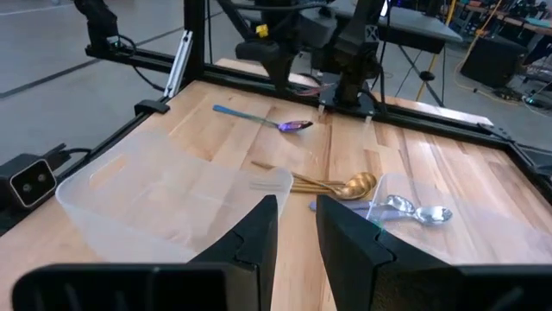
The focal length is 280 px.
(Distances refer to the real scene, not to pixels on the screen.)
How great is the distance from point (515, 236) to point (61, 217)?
1.997 ft

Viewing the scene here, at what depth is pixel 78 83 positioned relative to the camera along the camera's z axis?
87.44 inches

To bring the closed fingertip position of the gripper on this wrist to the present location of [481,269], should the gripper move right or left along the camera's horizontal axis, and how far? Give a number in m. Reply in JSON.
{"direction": "right", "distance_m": 0.016}

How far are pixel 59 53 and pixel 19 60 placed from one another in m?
0.312

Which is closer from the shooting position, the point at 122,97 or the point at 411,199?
the point at 411,199

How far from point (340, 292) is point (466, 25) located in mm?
6172

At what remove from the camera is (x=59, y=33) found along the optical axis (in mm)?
3021

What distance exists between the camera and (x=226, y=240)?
6.9 centimetres

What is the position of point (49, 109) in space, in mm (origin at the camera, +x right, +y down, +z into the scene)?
(-1528, -323, 1873)

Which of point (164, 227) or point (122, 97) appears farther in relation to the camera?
point (122, 97)

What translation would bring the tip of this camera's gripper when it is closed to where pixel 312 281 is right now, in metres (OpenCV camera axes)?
(0.031, 0.116, 0.191)

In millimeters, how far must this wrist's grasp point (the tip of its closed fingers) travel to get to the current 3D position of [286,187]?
196

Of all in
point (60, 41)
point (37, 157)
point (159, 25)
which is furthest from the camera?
point (159, 25)

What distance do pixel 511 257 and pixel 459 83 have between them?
14.671ft

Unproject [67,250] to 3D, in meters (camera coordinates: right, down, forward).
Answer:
(-0.213, 0.097, 0.284)

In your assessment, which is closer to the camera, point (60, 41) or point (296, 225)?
point (296, 225)

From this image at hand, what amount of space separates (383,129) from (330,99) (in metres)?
0.136

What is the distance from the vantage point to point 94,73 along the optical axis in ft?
7.888

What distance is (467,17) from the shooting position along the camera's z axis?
473.1cm

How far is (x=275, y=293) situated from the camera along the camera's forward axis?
0.284m

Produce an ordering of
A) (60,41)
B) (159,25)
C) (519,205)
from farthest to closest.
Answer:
(159,25) > (60,41) > (519,205)

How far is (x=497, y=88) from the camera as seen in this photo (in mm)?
4036

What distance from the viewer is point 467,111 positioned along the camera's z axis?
123.03 inches

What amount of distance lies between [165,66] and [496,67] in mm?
4894

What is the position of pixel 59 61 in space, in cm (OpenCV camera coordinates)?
(-191.6, -84.8, 246.2)

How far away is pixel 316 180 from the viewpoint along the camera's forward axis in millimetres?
434

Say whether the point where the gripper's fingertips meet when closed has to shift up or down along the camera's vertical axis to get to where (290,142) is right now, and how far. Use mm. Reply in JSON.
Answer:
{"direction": "up", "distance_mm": 46}
